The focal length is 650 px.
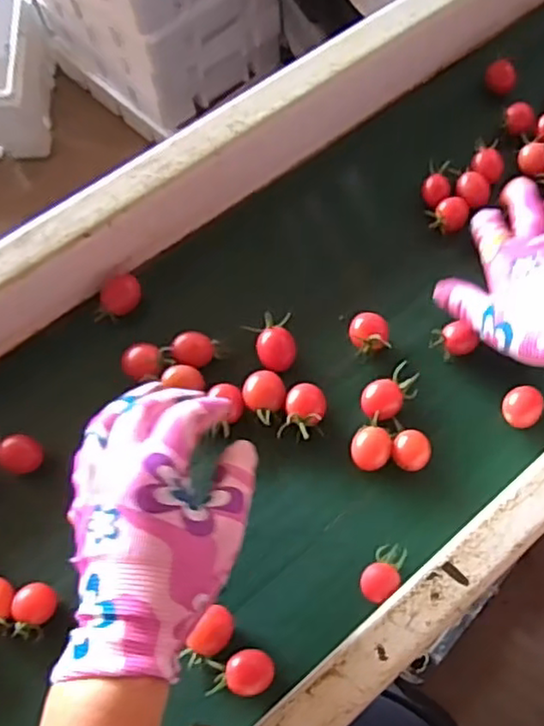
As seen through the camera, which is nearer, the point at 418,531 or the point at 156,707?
the point at 156,707

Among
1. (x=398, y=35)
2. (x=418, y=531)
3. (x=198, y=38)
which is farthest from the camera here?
(x=198, y=38)

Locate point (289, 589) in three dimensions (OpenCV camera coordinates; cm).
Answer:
(1.3, 14.8, 40.6)

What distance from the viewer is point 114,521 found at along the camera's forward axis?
32.1cm

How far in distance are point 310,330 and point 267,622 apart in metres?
0.21

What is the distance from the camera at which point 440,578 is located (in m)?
0.34

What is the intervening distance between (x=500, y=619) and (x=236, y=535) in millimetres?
688

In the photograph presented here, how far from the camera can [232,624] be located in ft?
1.27

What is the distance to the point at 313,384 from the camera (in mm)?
463

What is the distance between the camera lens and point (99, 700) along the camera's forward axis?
0.29m

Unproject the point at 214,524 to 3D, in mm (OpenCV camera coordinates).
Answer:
(-26, 84, 327)

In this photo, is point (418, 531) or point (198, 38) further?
point (198, 38)

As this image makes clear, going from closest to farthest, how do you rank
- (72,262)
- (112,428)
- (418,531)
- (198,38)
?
(112,428) → (418,531) → (72,262) → (198,38)

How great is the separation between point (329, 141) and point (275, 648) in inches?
15.47

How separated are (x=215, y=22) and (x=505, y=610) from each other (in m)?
0.99

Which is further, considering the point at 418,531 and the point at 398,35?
the point at 398,35

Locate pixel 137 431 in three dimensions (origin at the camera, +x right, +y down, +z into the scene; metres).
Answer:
(-0.064, 0.040, 0.353)

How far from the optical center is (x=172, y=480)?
1.068ft

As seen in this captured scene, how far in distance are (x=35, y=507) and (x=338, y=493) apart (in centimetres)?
19.9

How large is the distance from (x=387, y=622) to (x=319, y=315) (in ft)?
0.77

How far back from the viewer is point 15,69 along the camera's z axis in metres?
1.30

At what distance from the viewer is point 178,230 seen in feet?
1.75

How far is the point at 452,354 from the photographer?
0.47 m
